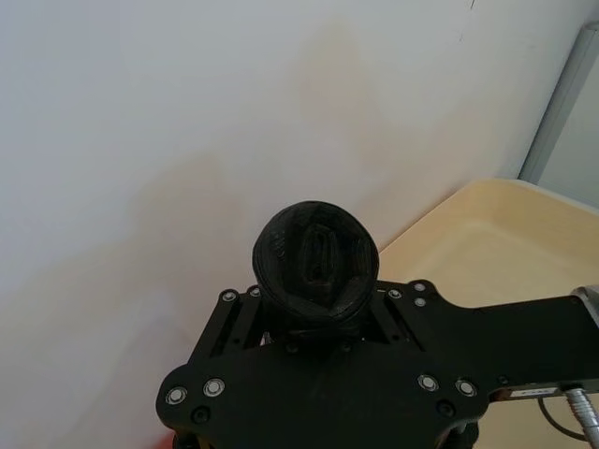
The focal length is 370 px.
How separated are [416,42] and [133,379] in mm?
323

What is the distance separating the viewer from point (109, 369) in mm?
222

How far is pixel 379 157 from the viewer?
330mm

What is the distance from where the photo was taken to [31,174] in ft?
0.495

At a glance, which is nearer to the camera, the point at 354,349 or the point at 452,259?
the point at 354,349

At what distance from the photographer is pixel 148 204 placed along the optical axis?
19.1 centimetres

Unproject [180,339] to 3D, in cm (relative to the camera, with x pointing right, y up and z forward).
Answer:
(-8.1, -7.7, 25.0)

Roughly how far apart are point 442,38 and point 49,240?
32.4 cm

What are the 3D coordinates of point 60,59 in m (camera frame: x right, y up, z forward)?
(-0.092, 0.065, 0.141)

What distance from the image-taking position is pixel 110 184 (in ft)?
0.573

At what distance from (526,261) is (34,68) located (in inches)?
22.33

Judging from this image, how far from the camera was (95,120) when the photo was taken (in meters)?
0.159

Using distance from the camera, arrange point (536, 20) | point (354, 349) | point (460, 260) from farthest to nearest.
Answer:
point (460, 260)
point (536, 20)
point (354, 349)

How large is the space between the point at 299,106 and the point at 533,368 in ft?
0.622

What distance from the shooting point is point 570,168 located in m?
0.602

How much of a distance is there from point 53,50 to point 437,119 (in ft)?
1.086

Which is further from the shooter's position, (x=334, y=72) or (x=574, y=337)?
(x=334, y=72)

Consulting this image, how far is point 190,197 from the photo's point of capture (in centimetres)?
20.6

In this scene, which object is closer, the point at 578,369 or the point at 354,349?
the point at 354,349

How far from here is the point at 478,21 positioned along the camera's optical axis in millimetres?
341

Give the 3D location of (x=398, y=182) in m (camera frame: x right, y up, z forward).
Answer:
(0.101, 0.044, 0.375)

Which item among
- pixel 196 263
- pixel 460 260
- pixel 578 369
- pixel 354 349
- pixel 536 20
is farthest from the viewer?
pixel 460 260

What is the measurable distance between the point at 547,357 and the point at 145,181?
207 mm
